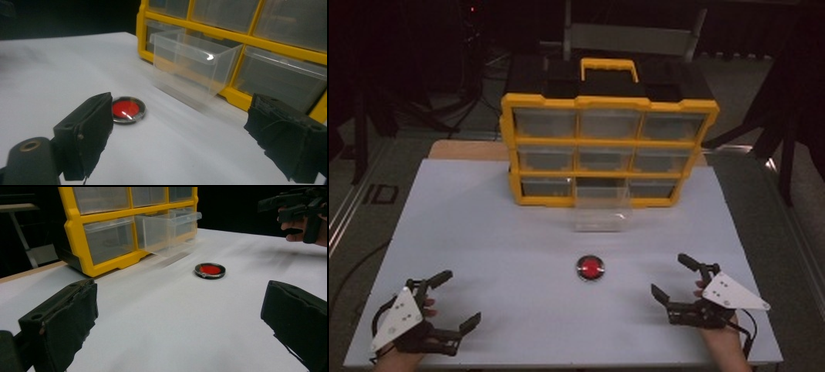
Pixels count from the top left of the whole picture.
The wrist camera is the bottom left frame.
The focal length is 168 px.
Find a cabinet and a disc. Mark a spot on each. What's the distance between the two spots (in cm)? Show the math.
Cabinet: at (116, 229), depth ≈ 35.0 cm
Disc: at (210, 271), depth ≈ 33.2 cm
Offset across the image ≈ 20.9 cm
Depth offset = 35.0 - 33.2 = 1.8 cm
Straight-line distance = √(offset across the image² + depth offset²) = √(20.9² + 1.8²) = 21.0 cm
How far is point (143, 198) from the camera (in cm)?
38.6
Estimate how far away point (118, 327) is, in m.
0.21
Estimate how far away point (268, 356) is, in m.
0.17
